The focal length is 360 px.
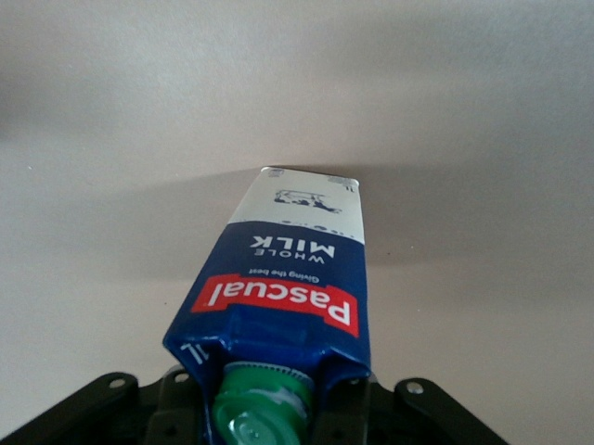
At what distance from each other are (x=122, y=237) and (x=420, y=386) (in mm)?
277

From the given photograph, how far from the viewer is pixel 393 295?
323 millimetres

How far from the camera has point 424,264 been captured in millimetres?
307

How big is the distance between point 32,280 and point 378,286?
31.9 centimetres

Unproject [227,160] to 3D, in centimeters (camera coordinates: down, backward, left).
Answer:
(-5.0, -27.4, 5.5)

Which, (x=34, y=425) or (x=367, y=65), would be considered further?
(x=367, y=65)

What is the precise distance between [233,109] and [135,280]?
0.599 ft

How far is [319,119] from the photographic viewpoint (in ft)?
0.844

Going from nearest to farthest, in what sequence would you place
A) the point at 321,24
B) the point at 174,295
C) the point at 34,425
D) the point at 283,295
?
the point at 34,425 < the point at 283,295 < the point at 321,24 < the point at 174,295

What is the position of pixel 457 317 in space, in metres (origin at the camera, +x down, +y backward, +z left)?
(0.084, -0.331, -0.145)

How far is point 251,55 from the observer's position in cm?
24.0

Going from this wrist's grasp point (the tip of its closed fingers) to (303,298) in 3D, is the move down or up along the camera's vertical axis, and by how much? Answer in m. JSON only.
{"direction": "up", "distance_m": 0.037}

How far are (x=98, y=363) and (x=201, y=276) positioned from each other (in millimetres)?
318

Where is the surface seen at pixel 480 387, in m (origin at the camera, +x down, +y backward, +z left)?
(0.167, -0.371, -0.187)

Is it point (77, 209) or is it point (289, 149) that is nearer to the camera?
point (289, 149)

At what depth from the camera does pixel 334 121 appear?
0.257 meters

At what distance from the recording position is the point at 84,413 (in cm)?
9.7

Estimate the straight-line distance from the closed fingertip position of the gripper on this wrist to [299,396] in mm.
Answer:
57

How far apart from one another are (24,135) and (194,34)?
15.5 cm

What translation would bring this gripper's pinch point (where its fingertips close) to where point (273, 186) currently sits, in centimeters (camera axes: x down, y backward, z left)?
(-8.6, -5.3, 0.6)

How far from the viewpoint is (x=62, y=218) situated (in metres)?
0.302

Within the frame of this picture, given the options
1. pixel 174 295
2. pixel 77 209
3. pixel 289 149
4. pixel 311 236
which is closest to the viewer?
pixel 311 236

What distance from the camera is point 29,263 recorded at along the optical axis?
32.4 cm

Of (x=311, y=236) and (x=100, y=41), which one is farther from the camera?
(x=100, y=41)

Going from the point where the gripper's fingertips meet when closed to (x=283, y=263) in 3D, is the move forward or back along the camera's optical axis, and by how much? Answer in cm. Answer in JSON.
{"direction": "back", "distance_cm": 2.2}

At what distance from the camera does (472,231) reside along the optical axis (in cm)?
29.2

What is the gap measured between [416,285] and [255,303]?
0.229 metres
